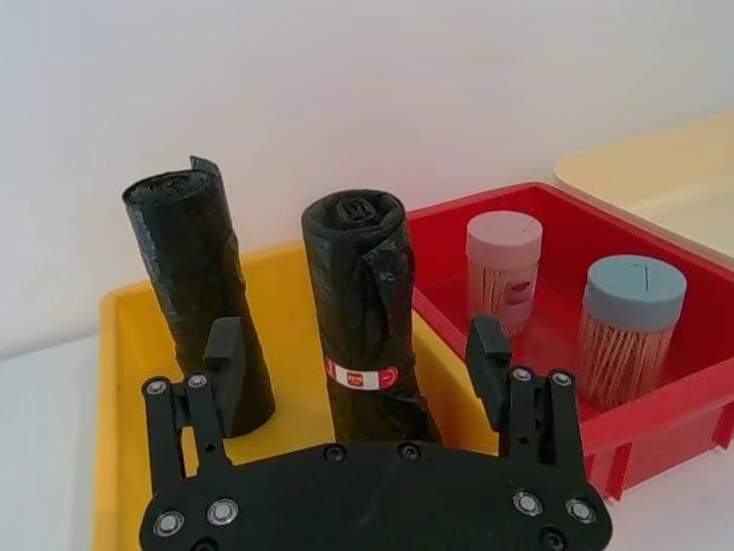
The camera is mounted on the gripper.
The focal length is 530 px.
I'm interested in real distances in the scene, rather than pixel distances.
- What's the as-the-crow-flies distance from pixel (726, 3) to pixel (139, 46)?
- 581 mm.
- Find any garbage bag. Give the pixel, then the depth in millimetres.
- (363, 312), 210 mm
- Between pixel (629, 467) and pixel (51, 448), what's the distance?
- 347 mm.
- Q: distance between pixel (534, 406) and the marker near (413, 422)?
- Not found.
